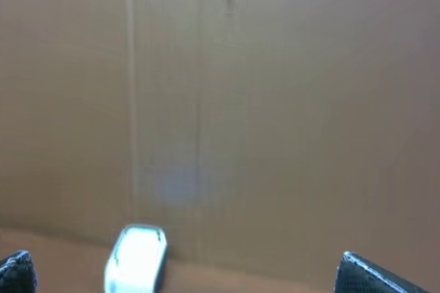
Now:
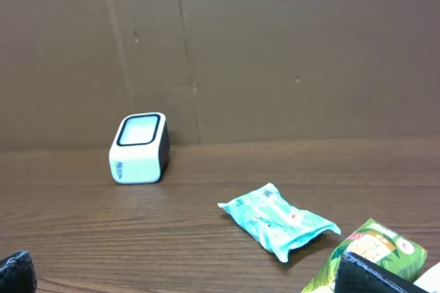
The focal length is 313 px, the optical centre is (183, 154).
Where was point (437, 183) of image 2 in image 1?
out of view
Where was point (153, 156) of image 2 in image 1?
[149, 286]
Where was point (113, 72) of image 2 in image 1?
[124, 181]
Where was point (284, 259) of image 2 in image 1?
out of view
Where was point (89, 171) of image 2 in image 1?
[82, 277]
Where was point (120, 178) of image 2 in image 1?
out of view
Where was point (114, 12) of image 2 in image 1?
[136, 132]
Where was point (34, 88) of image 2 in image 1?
[45, 176]
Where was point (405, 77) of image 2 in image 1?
[397, 247]
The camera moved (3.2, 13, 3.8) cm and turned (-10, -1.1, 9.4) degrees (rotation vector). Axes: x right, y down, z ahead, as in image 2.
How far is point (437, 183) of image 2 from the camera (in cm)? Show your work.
Same point in image 1: out of view, so can't triangulate
Estimated depth ≈ 41.1 cm
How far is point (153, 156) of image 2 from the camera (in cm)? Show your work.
Same point in image 1: (149, 286)
Lens distortion: small
With the camera's turn undone = (149, 286) rotated by (10, 1.1, -9.4) degrees = (173, 229)
Shift in y = 229 - 156 = 73 px
Pixels from centre = 229 - 154 = 75 px
Depth = (focal length · move down - pixels from centre · move ahead) / shift = (313 · 13 - 75 · 3.8) / 73 = (4069 - 285) / 73 = 3784 / 73 = 51.8 cm
